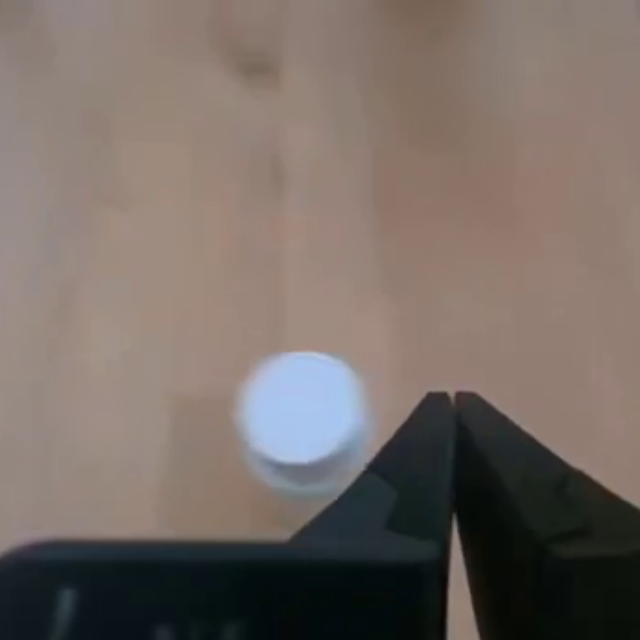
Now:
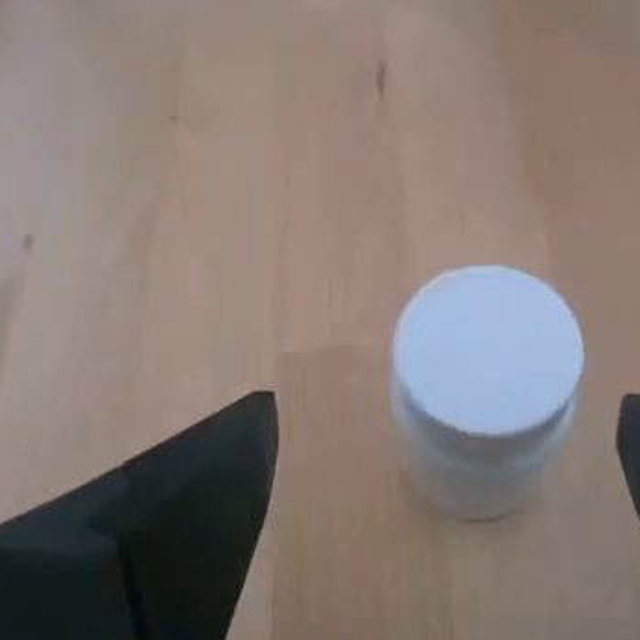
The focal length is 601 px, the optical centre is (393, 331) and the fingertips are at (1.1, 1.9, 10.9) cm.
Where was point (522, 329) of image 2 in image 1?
[323, 396]
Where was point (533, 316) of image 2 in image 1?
[325, 391]
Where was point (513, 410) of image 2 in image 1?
[312, 448]
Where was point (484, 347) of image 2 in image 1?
[298, 407]
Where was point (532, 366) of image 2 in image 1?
[326, 420]
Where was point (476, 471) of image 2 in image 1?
[293, 488]
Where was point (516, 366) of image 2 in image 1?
[316, 420]
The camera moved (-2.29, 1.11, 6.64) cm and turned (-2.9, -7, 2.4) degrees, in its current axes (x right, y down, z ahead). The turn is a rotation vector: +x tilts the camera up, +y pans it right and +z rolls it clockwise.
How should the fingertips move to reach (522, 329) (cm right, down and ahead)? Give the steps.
Same point in image 1: (323, 396)
Lens distortion: small
Without the rotation = (323, 396) rotated by (2.9, 7, -2.4) degrees = (399, 366)
Disparity in x = 399 − 522 = -123 px
Pixels from centre = 399 − 393 = 6 px
Depth = (focal length × move right − pixels from centre × move ahead) ÷ disparity = (601 × (-2.29) − 6 × 6.64) ÷ (-123) = (-1376.29 − 39.84) ÷ (-123) = -1416.13 ÷ (-123) = 11.5 cm
Right of the camera = (x − centre x) × depth ÷ focal length = (522 − 393) × 11.5 ÷ 601 = 2.5 cm
Down from the camera = (y − centre y) × depth ÷ focal length = (329 − 331) × 11.5 ÷ 601 = 0.0 cm
Offset = (right, down, depth) − fingertips = (2.5, 0.0, 11.5) − (1.1, 1.9, 10.9) = (1.4, -1.9, 0.6) cm
Is that point where the fingertips would close? maybe
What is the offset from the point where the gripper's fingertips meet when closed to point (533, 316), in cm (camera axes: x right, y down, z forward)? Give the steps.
Same point in image 1: (325, 391)
Lens distortion: small
Without the rotation = (325, 391) rotated by (2.9, 7, -2.4) degrees = (401, 361)
Disparity in x = 401 − 533 = -132 px
Pixels from centre = 401 − 393 = 8 px
Depth = (focal length × move right − pixels from centre × move ahead) ÷ disparity = (601 × (-2.29) − 8 × 6.64) ÷ (-132) = (-1376.29 − 53.12) ÷ (-132) = -1429.41 ÷ (-132) = 10.8 cm
Right of the camera = (x − centre x) × depth ÷ focal length = (533 − 393) × 10.8 ÷ 601 = 2.5 cm
Down from the camera = (y − centre y) × depth ÷ focal length = (316 − 331) × 10.8 ÷ 601 = -0.3 cm
Offset = (right, down, depth) − fingertips = (2.5, -0.3, 10.8) − (1.1, 1.9, 10.9) = (1.4, -2.2, -0.1) cm
Is that point where the fingertips would close? no
